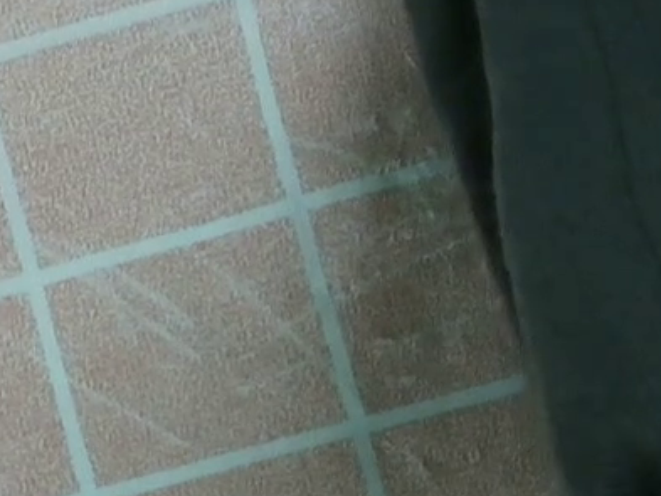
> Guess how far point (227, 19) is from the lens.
I'd estimate 26.9 cm.
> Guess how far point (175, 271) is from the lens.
I'd estimate 26.4 cm.
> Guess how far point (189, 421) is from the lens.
I'd estimate 26.1 cm.
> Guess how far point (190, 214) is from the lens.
I'd estimate 26.5 cm.
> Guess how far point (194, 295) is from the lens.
I'd estimate 26.3 cm.
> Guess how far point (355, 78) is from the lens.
I'd estimate 26.8 cm.
